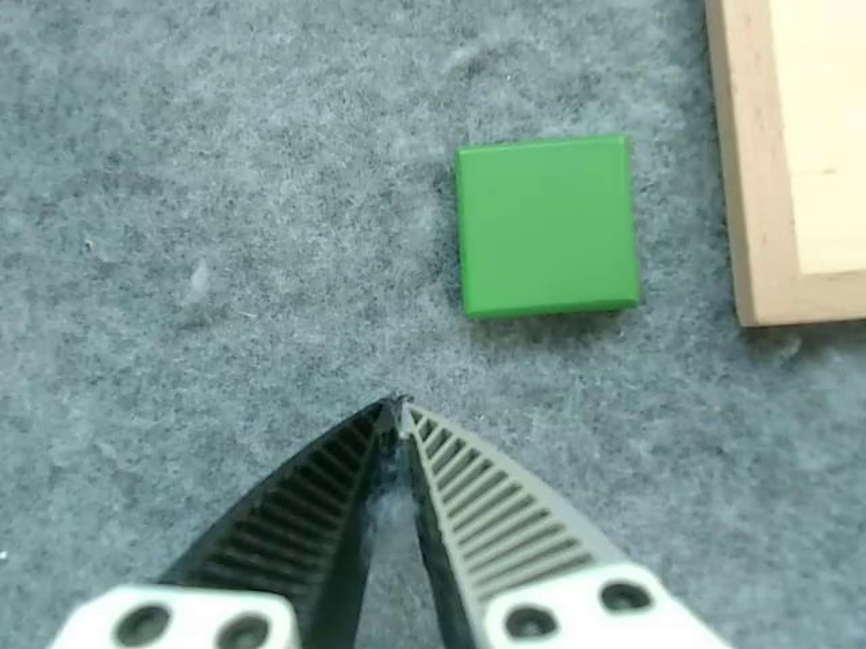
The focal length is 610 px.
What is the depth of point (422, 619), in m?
0.129
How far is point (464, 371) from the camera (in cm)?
13.1
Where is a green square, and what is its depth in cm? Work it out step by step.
Pixel: (548, 246)
Endpoints: (460, 233), (633, 221)
Apparent size = √((633 - 460)² + (233 - 221)²) = 173 px
Physical size ≈ 3.4 cm
Distance from the camera = focal length · physical size / apparent size = 610 · 3.4 / 173 = 12.0 cm
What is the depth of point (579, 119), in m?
0.132
